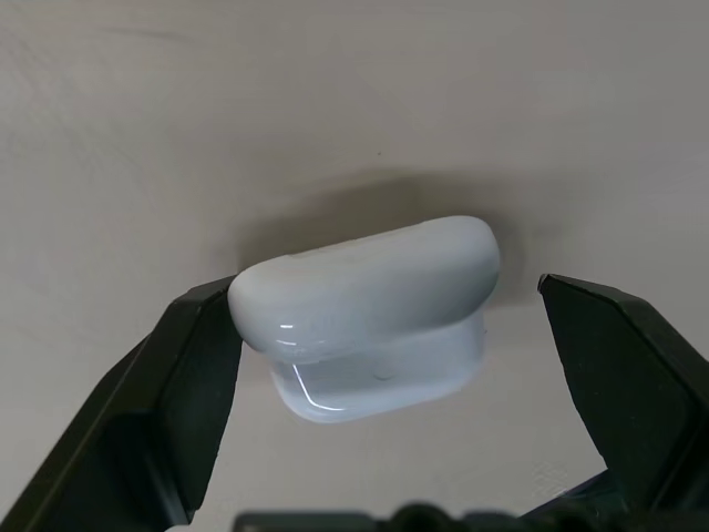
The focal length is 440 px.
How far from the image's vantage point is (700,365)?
64 mm

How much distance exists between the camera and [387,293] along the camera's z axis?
0.081 meters

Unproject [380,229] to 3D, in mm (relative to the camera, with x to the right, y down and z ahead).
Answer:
(6, -8, 96)

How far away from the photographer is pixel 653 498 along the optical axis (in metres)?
0.068

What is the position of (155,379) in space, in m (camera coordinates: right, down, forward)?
(-0.029, 0.016, 0.063)

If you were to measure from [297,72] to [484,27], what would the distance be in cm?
3.6

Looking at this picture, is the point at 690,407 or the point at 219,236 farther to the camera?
the point at 219,236

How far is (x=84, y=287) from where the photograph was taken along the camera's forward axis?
0.312 feet

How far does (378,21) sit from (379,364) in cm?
6.8

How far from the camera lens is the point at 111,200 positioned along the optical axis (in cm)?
8.8

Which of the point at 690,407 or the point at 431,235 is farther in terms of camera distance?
the point at 431,235

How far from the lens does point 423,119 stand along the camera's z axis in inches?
3.42

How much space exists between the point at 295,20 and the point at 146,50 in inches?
1.06

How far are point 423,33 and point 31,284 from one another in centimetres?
9.7

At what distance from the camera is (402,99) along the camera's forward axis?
0.278 ft

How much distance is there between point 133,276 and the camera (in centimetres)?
9.5

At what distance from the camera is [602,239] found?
4.03 inches

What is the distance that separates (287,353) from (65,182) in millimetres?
56

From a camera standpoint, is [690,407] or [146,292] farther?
[146,292]

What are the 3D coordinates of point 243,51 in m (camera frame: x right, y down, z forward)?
(-0.020, -0.039, 0.078)
